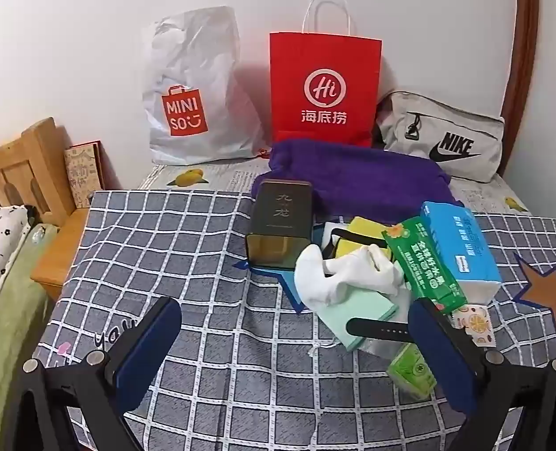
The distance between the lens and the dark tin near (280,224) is 33 centimeters.
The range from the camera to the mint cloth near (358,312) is 27 centimeters.
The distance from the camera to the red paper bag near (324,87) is 50 centimeters.
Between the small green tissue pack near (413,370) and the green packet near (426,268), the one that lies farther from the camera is the green packet.
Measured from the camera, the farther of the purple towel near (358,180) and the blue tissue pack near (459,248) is the purple towel.
